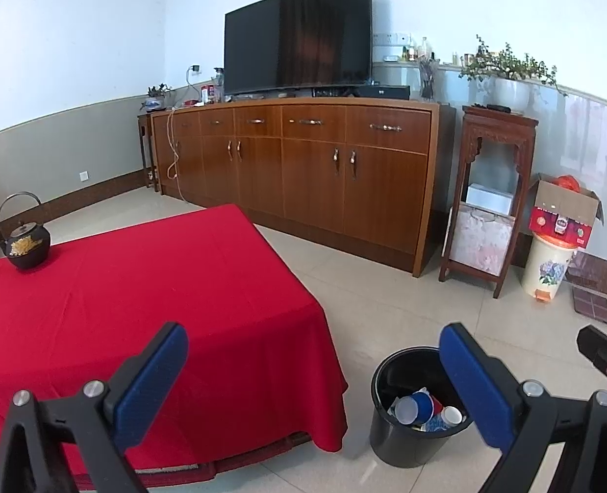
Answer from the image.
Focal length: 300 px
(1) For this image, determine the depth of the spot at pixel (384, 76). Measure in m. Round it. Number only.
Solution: 1.43
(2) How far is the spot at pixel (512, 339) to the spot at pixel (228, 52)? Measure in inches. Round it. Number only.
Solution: 95
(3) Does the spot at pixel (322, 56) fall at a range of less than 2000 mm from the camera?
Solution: Yes.
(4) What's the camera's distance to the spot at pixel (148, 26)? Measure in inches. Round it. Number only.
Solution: 87
